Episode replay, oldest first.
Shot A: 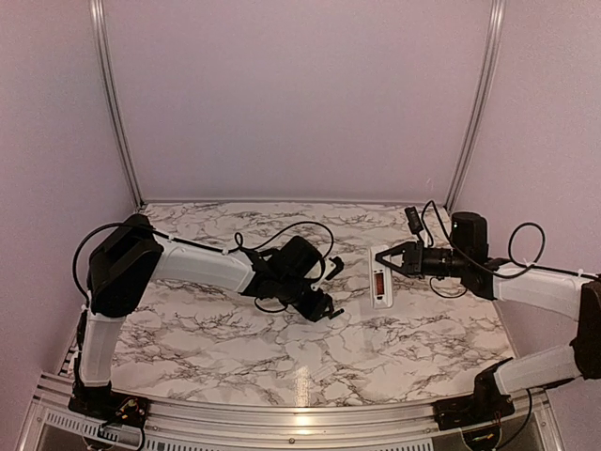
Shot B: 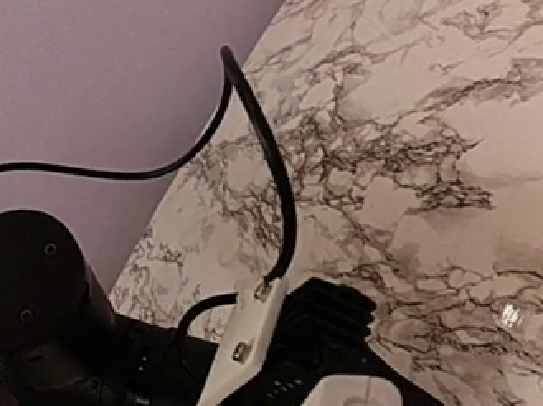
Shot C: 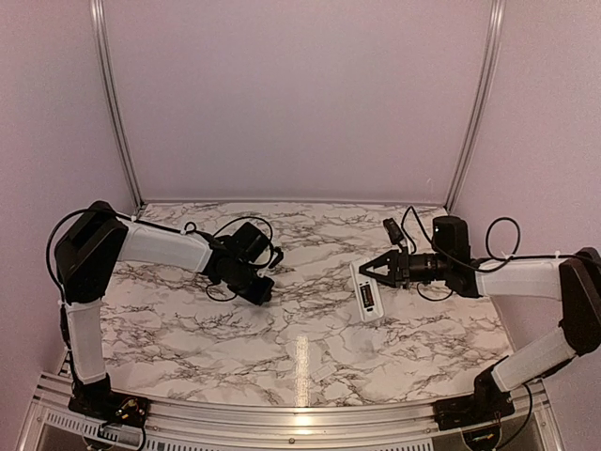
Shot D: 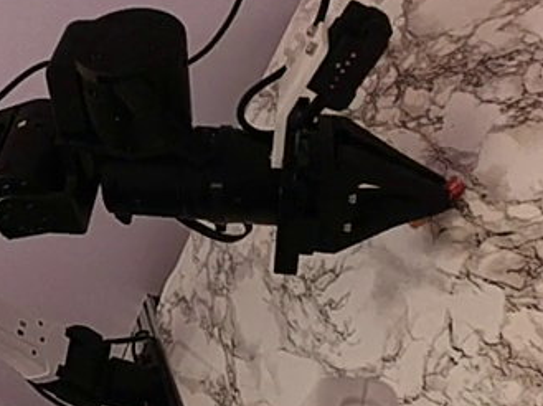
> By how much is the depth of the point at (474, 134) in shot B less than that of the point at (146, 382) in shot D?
0.275 m
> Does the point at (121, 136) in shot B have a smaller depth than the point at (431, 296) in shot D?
no
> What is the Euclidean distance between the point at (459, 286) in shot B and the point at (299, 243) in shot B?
approx. 0.179 m
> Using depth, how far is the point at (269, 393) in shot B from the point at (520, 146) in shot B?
approx. 0.239 m
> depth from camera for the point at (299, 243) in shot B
approx. 0.475 m
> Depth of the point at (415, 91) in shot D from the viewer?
approx. 0.425 m
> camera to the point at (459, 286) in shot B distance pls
approx. 0.319 m
